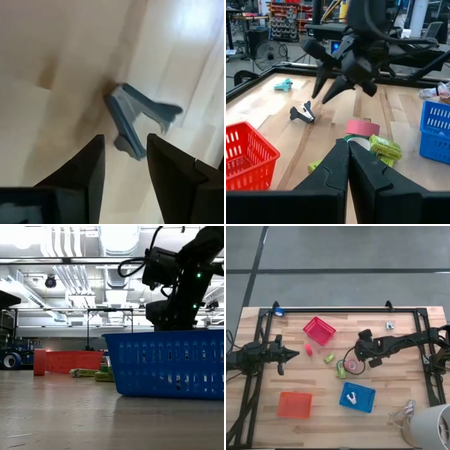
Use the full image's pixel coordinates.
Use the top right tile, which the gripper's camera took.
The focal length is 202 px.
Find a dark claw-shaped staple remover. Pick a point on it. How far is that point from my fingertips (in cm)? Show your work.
Where the fingertips would meet: pixel (347, 149), depth ≈ 11.0 cm
Dark claw-shaped staple remover: pixel (302, 114), depth ≈ 45.0 cm
Ahead = object depth - fingertip depth = 45.0 - 11.0 = 34.0 cm
Right of the fingertips ≈ -6.9 cm
Down from the fingertips ≈ -1.7 cm
Straight-line distance = √(ahead² + right² + down²) = √(34.0² + (-6.9)² + (-1.7)²) = 34.7 cm
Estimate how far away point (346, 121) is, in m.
0.470
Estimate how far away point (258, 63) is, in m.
3.223
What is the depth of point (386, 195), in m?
0.054
